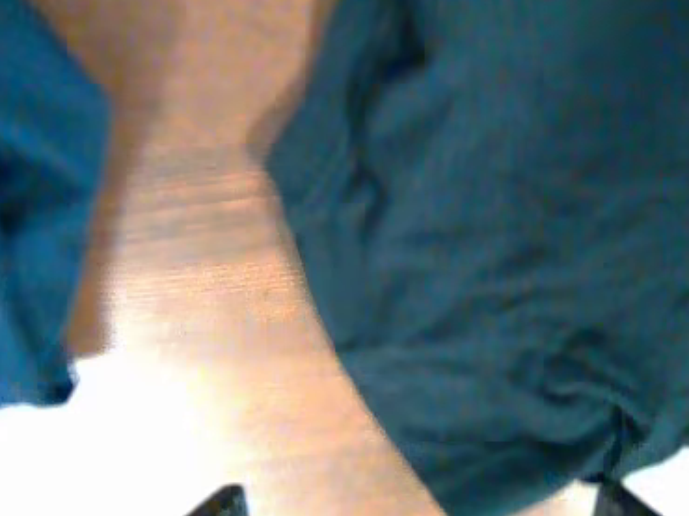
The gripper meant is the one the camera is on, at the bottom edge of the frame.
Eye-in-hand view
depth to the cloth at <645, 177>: 25.8 centimetres
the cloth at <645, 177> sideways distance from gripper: right 9.3 centimetres
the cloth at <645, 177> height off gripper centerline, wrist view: up 0.6 centimetres
